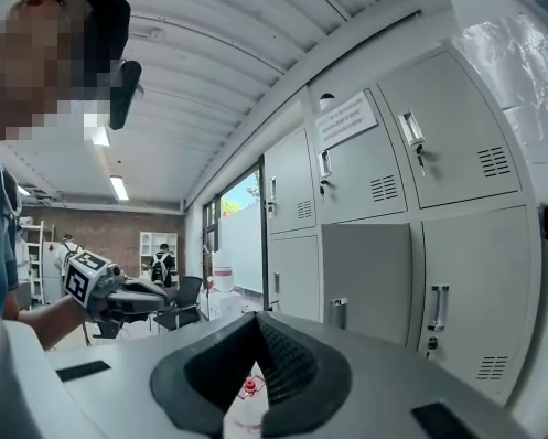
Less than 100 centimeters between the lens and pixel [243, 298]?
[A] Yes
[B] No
B

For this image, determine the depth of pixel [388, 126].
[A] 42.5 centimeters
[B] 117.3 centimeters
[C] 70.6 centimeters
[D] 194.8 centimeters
A

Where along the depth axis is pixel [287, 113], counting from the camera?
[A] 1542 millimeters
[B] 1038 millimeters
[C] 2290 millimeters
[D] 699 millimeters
A

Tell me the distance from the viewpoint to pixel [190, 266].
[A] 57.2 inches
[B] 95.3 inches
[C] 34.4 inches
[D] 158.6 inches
D

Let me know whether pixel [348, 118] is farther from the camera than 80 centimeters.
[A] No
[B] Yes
A

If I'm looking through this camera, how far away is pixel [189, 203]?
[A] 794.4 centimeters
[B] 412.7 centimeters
B

